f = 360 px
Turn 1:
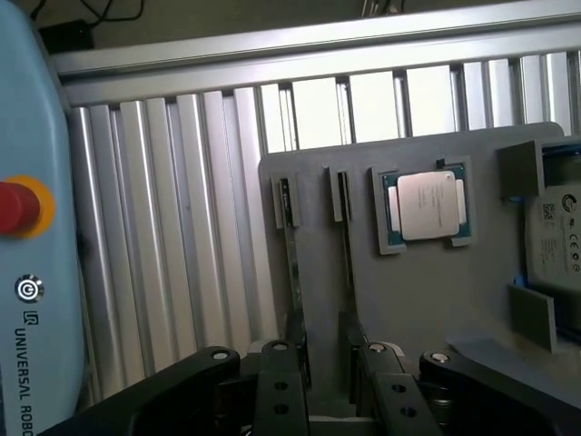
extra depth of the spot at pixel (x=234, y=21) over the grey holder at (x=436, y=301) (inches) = 33
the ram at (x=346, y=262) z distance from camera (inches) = 9
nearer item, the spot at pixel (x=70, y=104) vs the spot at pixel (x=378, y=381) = spot at pixel (x=378, y=381)
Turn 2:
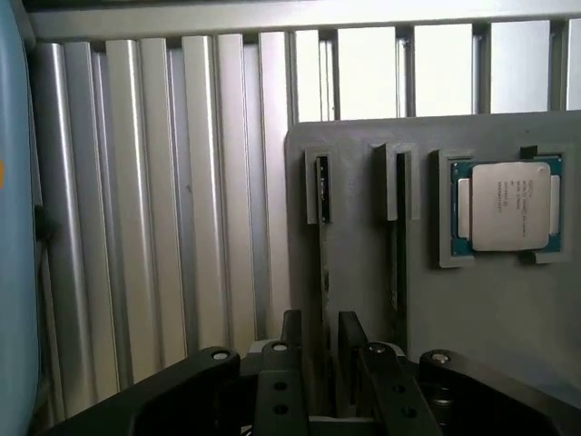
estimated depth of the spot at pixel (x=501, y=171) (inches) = 7
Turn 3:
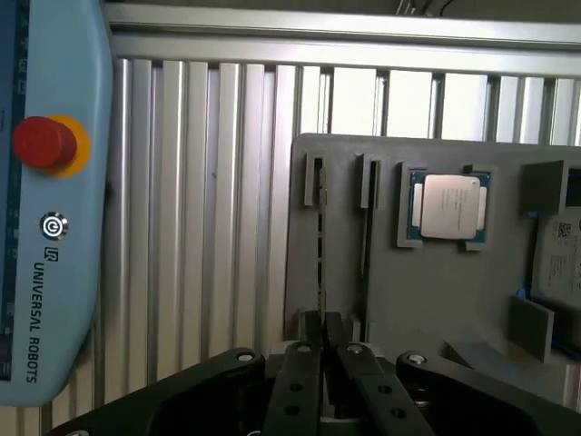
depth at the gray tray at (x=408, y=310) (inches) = 10
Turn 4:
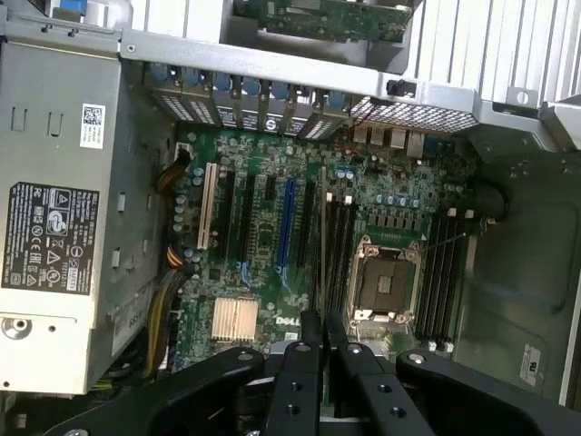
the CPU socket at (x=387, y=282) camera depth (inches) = 15
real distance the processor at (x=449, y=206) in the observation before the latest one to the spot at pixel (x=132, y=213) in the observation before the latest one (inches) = 9
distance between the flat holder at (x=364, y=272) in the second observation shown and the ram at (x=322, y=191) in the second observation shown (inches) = 2
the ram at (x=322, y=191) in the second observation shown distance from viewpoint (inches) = 6
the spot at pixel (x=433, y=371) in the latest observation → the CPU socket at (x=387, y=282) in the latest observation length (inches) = 12
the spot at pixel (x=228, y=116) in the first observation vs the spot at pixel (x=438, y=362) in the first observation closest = spot at pixel (x=438, y=362) in the first observation
